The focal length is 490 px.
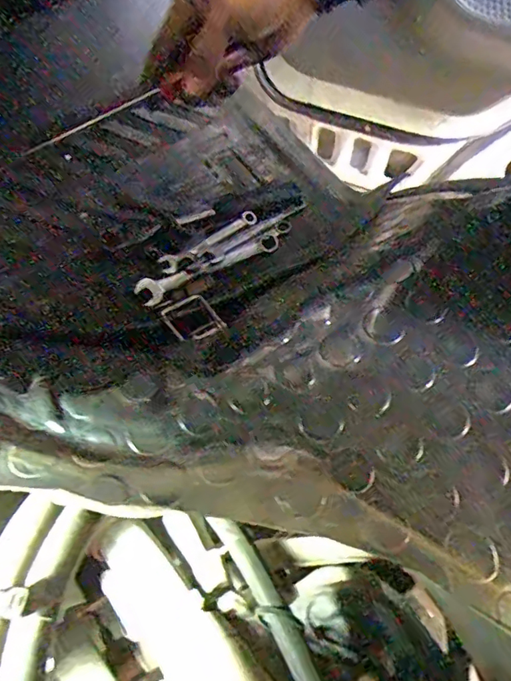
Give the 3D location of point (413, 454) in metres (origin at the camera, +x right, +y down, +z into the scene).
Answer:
(0.076, 0.055, 0.243)

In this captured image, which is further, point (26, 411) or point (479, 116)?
point (479, 116)

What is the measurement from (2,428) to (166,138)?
45.8 cm

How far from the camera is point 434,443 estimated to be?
245mm

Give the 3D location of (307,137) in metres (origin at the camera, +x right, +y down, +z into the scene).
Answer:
(0.092, -0.362, 0.863)

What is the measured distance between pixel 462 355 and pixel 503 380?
0.87 inches

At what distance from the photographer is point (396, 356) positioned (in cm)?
26.1

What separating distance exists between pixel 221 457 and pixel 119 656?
212 mm

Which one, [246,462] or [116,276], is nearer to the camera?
[246,462]

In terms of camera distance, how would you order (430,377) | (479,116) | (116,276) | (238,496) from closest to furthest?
1. (238,496)
2. (430,377)
3. (116,276)
4. (479,116)

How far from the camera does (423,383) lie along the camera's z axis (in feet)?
0.839

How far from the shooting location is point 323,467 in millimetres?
239

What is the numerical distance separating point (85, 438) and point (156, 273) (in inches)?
11.45

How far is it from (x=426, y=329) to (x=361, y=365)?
0.042m

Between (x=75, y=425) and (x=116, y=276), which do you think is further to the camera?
(x=116, y=276)

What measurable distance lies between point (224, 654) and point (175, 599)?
0.167 ft

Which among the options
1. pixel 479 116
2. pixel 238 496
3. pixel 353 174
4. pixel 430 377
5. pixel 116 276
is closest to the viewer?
pixel 238 496

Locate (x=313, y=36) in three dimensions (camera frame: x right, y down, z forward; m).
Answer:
(0.074, -0.387, 0.611)

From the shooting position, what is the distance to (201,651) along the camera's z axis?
35.1 cm

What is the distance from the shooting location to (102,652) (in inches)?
13.47

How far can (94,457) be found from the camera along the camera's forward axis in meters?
0.236

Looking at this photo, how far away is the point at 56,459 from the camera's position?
9.13 inches

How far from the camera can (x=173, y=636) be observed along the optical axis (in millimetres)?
359
